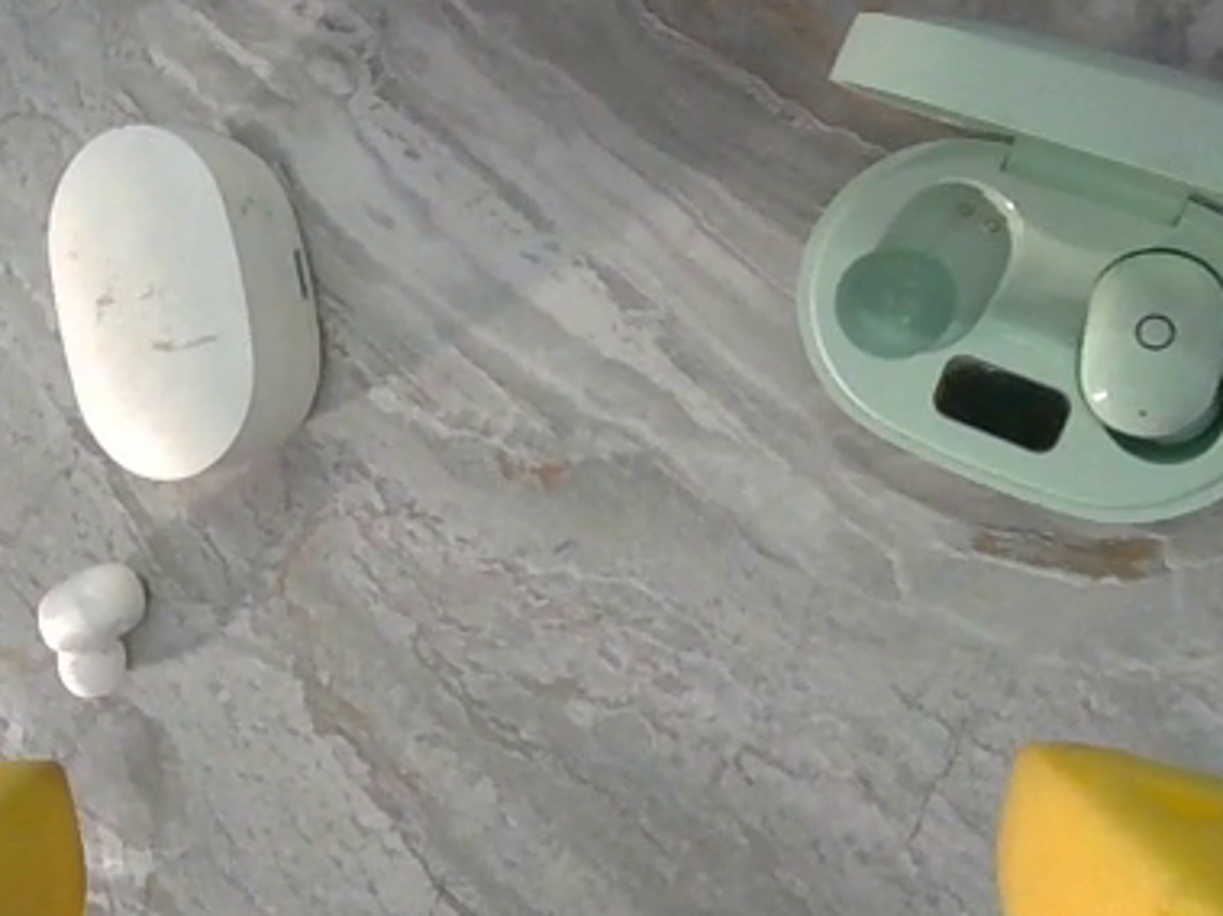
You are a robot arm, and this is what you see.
Could you tell me the width of the white earbud @ <95, 607>?
1.6cm
How far away from the viewer does the white earbud @ <95, 607> sit?
A. 23.5cm
B. 8.4cm
C. 14.0cm
A.
